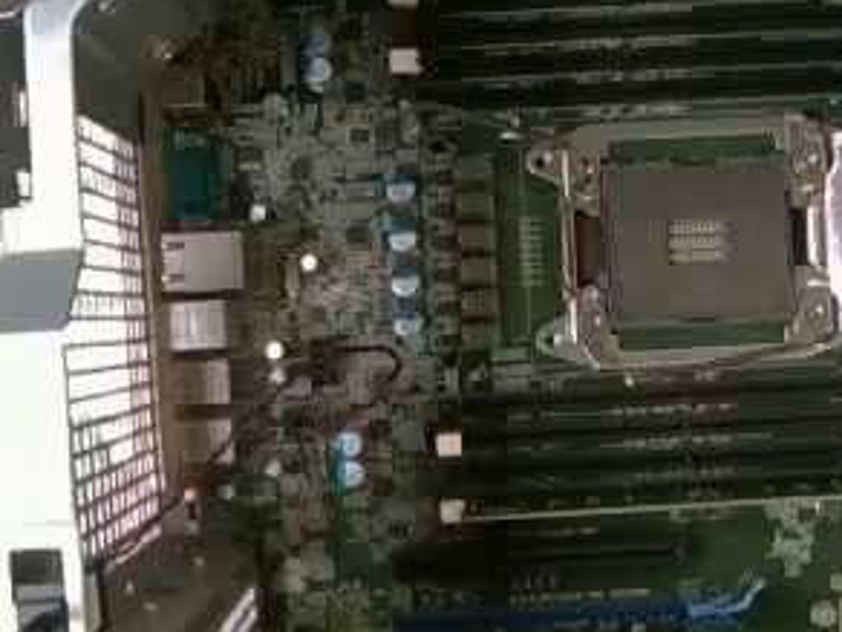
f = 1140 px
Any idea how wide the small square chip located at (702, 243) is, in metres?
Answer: About 0.057 metres
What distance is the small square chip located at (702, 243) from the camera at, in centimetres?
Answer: About 35.5 centimetres
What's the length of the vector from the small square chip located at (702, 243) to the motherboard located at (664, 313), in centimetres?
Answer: About 2.4 centimetres
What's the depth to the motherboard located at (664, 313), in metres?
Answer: About 0.355 metres
